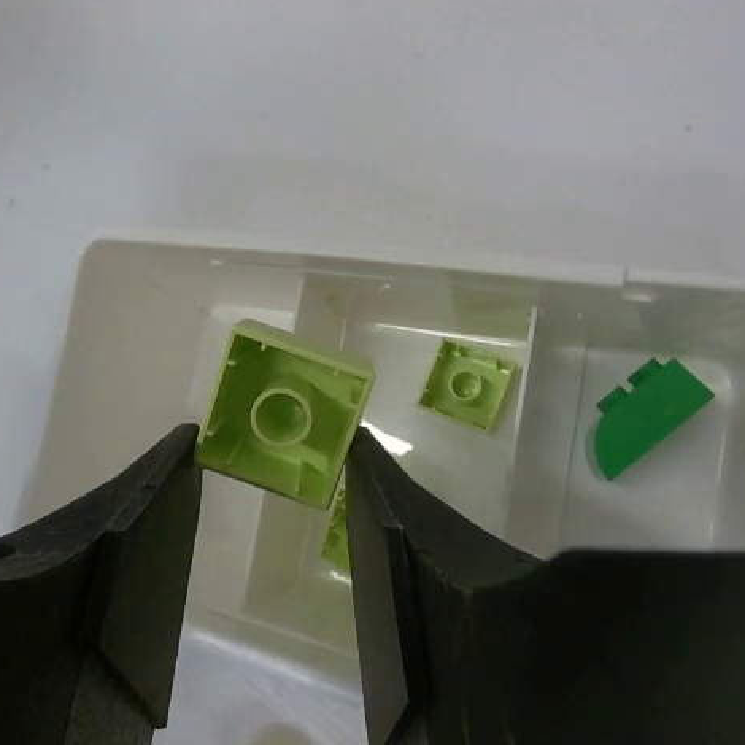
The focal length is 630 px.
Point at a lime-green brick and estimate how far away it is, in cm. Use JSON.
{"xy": [291, 394], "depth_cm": 13.1}
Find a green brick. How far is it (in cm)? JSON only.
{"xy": [467, 383], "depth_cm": 26.3}
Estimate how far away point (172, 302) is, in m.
0.302
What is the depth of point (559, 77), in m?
0.287
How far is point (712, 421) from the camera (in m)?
0.243
